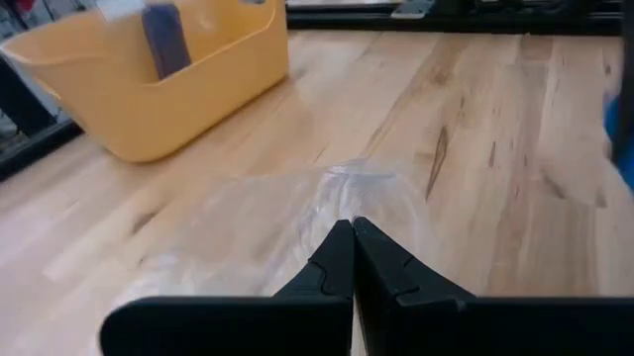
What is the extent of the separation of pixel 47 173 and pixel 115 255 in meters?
0.190

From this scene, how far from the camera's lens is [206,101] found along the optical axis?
336mm

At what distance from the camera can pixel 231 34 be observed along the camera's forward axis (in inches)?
18.57

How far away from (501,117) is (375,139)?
12.0 cm

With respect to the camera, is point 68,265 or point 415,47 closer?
point 68,265

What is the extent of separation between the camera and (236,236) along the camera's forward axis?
0.240m

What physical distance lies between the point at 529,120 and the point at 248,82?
292 millimetres

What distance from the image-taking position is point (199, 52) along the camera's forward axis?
45.8cm

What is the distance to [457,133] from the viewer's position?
11.44 inches

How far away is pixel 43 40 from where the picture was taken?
340mm

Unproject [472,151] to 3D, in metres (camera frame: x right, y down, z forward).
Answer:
(0.129, -0.025, 0.271)

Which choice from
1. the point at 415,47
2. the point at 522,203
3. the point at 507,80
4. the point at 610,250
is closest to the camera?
the point at 610,250

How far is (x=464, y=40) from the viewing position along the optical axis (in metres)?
0.436

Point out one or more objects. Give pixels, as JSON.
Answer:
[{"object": "clear plastic bag", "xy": [267, 222]}]

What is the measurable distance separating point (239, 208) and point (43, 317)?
0.478ft

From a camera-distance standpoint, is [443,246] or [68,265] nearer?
[443,246]

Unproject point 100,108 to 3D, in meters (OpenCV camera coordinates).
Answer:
(-0.195, -0.065, 0.283)

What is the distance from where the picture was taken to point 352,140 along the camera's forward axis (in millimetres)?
307
